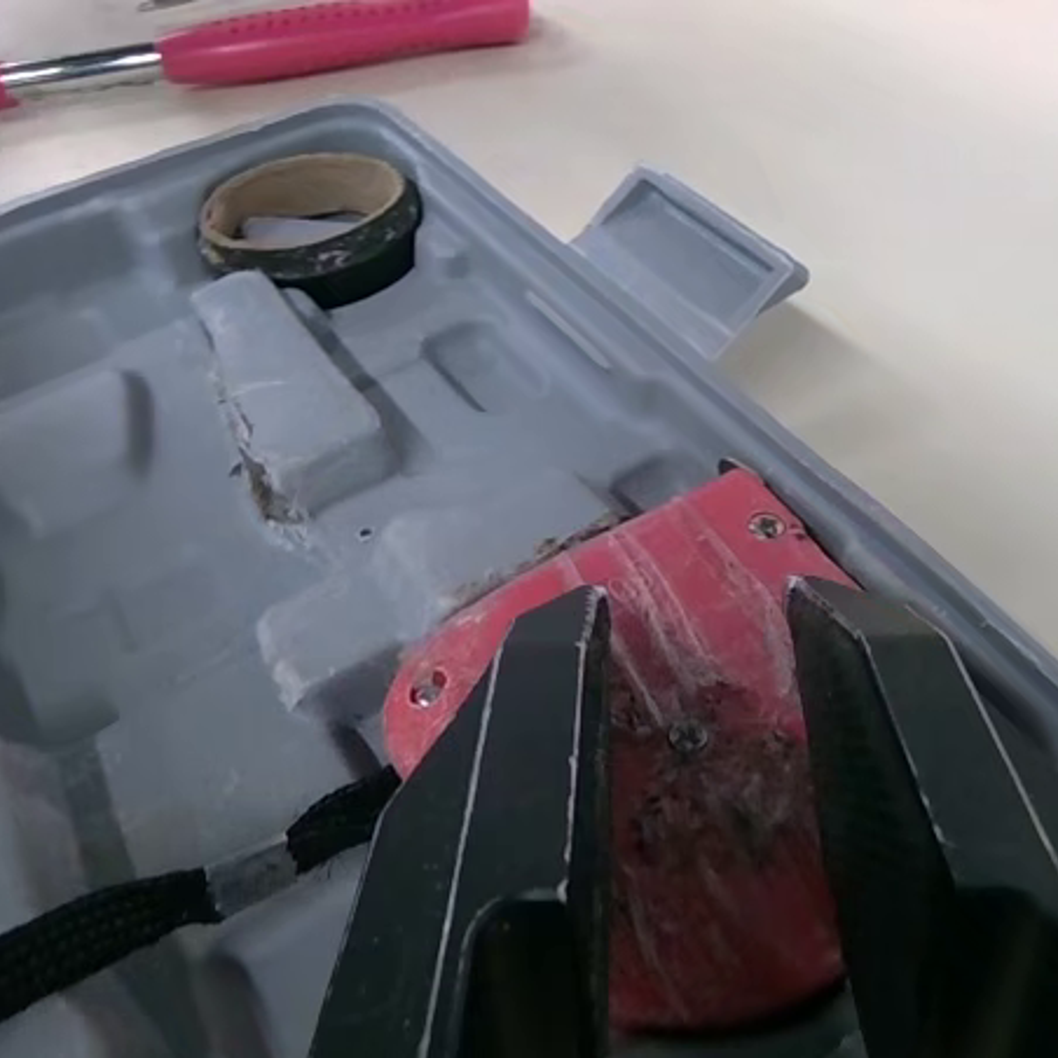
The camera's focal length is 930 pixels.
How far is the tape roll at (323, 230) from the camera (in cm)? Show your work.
Physical size ≈ 3.9 cm
Edge pixels: (200, 230), (415, 230)
Apparent size = 415 - 200 = 215 px
Depth = focal length * physical size / apparent size = 930 * 3.9 / 215 = 16.9 cm
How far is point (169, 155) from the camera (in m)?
0.179
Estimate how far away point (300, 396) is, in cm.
14.3
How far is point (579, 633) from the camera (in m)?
0.090
